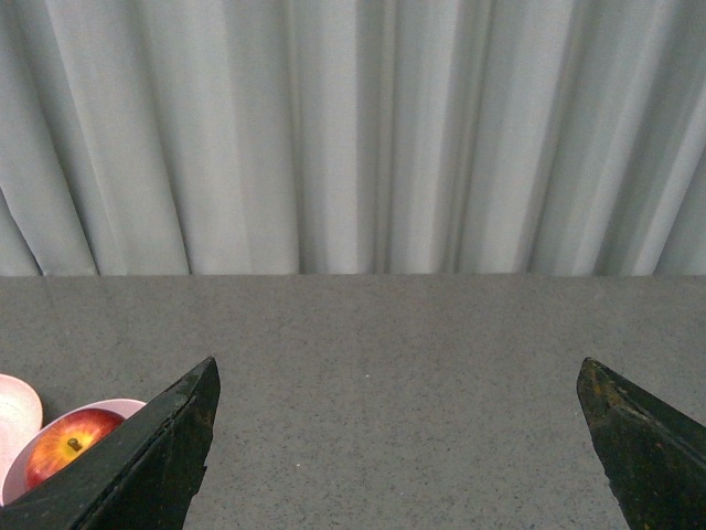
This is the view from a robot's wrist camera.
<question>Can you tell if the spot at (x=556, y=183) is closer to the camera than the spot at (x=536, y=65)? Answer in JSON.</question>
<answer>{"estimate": false}</answer>
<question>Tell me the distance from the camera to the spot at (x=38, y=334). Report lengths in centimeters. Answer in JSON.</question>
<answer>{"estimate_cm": 56.9}</answer>
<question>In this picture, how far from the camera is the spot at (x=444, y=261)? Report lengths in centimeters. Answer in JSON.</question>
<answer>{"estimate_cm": 73.7}</answer>
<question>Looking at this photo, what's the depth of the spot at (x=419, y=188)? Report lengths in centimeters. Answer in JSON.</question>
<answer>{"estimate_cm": 66.0}</answer>
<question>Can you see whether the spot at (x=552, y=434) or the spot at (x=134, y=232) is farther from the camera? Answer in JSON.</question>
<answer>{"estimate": "spot at (x=134, y=232)"}</answer>
